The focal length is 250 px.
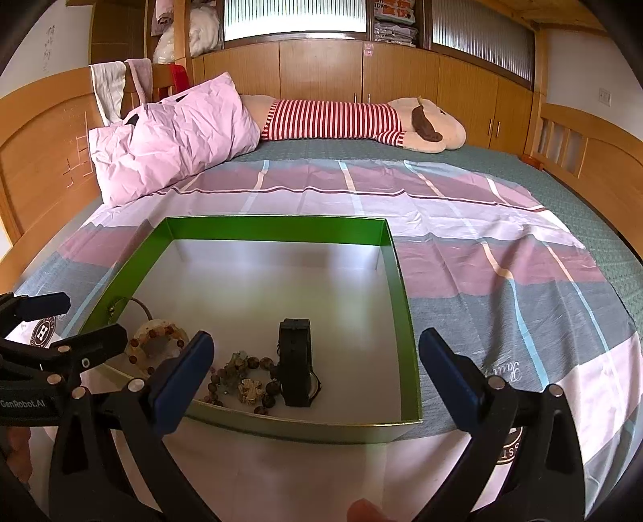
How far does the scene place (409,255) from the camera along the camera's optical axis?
321 millimetres

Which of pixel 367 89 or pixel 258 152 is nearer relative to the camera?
pixel 258 152

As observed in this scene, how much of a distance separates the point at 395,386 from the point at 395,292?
0.267 feet

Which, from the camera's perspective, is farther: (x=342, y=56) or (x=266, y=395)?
(x=342, y=56)

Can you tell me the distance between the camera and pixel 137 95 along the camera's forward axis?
21.47 inches

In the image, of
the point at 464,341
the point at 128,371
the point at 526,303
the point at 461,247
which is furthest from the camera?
the point at 461,247

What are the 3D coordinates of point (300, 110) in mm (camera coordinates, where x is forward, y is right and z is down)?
(816, -63, -578)

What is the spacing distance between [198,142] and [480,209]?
2.369ft

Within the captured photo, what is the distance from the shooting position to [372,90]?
928mm

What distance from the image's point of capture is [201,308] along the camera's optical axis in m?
0.25

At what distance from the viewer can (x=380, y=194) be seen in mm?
468

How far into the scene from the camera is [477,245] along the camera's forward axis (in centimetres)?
33.1

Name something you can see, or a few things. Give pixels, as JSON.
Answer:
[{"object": "dark bead string", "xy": [241, 378]}]

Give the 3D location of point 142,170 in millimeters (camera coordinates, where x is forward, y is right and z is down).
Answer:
(490, -452, -236)

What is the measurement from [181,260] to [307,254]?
18.1 centimetres

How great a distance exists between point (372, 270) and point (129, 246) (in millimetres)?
390

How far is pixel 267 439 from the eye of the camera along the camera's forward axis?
15.3 cm

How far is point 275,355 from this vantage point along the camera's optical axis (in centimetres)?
21.4
